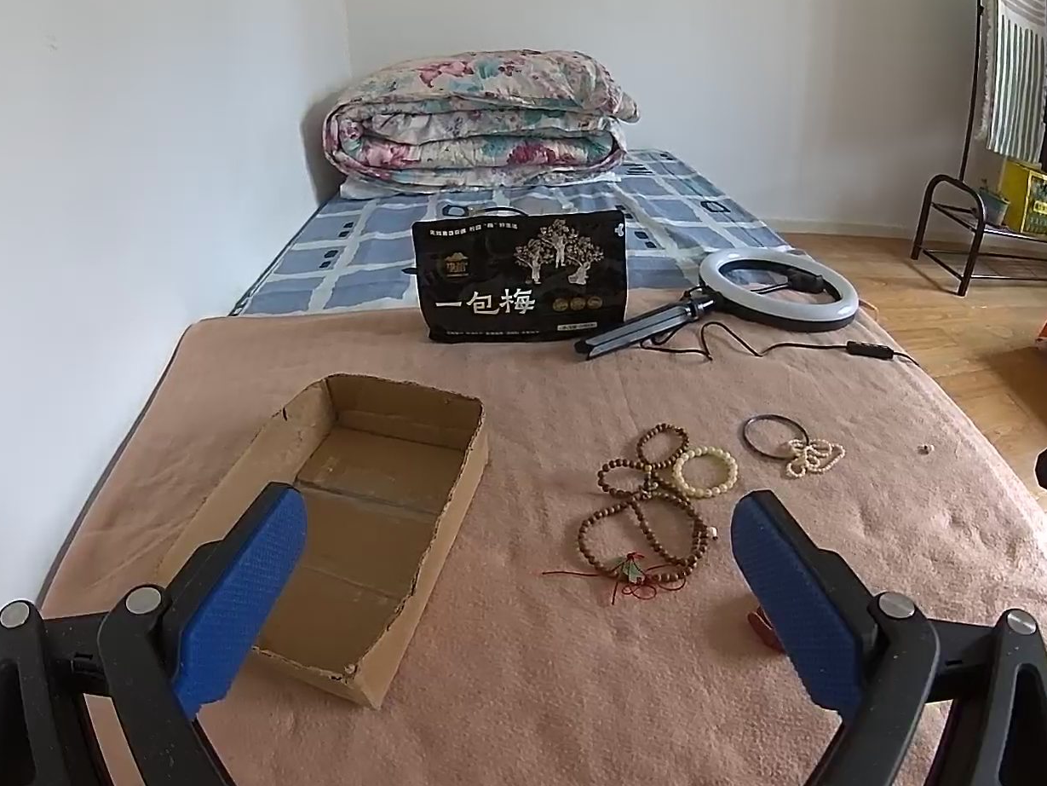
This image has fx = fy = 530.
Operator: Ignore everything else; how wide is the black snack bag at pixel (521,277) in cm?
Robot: 15.2 centimeters
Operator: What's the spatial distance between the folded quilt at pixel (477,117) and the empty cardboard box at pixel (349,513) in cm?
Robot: 99.9 centimeters
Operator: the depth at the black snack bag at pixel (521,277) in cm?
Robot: 58.6 centimeters
